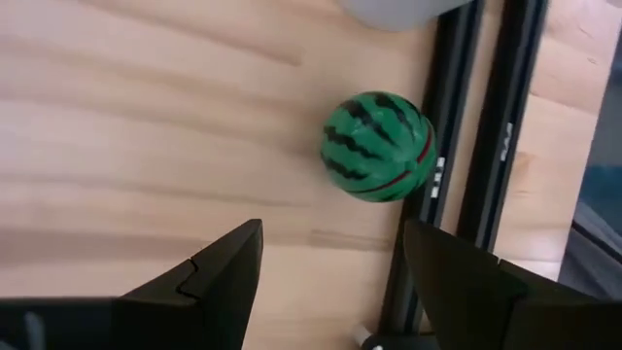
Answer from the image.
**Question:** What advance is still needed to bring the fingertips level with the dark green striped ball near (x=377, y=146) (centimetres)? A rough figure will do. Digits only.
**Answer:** 6

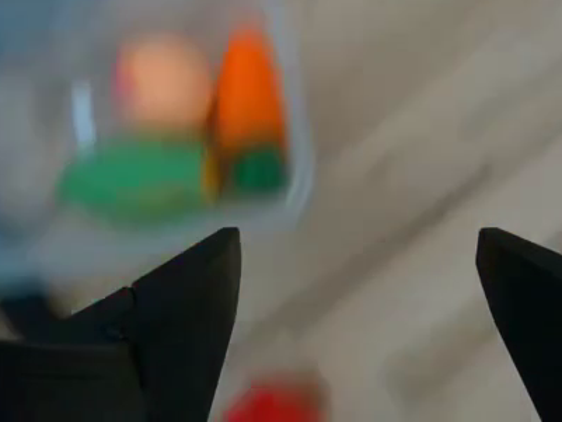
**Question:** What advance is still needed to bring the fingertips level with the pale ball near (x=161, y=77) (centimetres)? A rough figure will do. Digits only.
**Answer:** 14

